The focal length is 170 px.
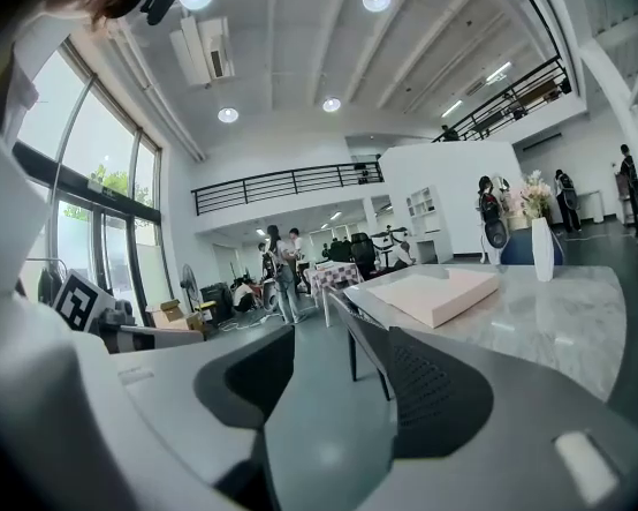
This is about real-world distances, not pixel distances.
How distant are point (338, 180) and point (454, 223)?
3679 mm

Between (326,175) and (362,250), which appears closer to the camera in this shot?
(362,250)

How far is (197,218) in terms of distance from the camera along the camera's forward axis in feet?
14.860

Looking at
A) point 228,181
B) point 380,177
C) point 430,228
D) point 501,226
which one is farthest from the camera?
point 380,177

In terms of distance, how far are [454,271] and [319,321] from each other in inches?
88.13

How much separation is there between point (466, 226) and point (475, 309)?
3867mm

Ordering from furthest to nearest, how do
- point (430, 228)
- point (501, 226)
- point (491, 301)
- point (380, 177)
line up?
point (380, 177) > point (430, 228) > point (501, 226) > point (491, 301)

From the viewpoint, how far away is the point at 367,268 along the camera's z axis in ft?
9.157

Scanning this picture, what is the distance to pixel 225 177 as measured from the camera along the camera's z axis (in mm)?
4779

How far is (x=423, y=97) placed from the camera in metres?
4.592

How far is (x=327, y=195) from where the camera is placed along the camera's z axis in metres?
5.094

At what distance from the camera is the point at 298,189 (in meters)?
5.126

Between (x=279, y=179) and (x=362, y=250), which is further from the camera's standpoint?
(x=279, y=179)

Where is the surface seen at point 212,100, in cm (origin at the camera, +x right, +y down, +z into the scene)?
(-334.5, -448.3, 370.2)

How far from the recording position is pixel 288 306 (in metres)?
2.828

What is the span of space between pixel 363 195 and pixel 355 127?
2825 millimetres

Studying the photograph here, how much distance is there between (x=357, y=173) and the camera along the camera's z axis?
5.477 m

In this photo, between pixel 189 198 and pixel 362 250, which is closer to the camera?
pixel 362 250

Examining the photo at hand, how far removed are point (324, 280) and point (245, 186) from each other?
13.981 ft

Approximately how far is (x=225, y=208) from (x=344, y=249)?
3620mm

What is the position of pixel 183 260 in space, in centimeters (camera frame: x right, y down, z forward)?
(-327.9, 15.4, 373.6)

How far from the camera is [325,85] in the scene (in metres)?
4.329

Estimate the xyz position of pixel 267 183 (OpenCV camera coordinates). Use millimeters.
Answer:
(-1586, -2137, 4974)
